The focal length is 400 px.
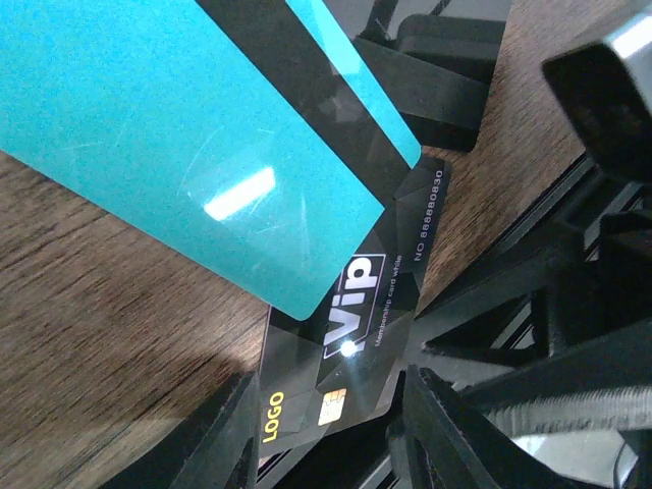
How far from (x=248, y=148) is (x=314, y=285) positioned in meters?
0.037

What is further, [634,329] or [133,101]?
[634,329]

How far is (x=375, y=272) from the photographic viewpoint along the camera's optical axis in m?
0.110

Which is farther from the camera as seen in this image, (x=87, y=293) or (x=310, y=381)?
(x=310, y=381)

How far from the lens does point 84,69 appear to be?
2.28 inches

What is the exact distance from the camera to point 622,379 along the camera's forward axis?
78 millimetres

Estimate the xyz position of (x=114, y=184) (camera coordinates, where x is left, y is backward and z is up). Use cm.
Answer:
(3.5, -6.5, 1.0)

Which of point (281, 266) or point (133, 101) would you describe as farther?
point (281, 266)

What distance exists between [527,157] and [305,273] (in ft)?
0.318

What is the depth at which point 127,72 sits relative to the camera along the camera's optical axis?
0.061m

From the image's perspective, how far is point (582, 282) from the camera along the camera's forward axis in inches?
5.33

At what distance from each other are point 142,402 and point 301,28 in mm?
80

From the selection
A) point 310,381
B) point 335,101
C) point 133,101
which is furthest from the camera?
point 310,381

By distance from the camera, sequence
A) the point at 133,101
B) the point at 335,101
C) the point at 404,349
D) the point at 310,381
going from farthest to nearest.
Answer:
the point at 404,349, the point at 310,381, the point at 335,101, the point at 133,101

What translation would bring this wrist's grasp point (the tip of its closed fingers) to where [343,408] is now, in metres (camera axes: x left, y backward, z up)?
(-0.004, -0.026, -0.014)

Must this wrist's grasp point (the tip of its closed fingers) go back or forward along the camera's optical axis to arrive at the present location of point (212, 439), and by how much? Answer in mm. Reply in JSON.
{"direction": "back", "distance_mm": 33}

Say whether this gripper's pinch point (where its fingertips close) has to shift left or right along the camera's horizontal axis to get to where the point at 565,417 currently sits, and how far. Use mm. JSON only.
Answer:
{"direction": "right", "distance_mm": 49}

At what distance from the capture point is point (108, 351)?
73 mm

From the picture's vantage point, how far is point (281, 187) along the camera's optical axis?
3.30 inches

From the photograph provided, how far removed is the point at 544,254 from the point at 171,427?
0.404ft

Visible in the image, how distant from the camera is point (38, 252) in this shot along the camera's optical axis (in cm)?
6.2

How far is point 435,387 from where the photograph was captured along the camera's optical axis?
3.08 inches

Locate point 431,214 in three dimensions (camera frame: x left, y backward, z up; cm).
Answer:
(-3.0, -11.7, 1.0)

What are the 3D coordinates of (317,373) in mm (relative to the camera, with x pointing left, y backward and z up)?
(4, -109, -34)

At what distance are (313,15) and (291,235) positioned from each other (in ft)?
0.145

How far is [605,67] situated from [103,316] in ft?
0.390

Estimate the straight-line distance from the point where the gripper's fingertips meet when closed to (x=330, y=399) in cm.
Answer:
2.3
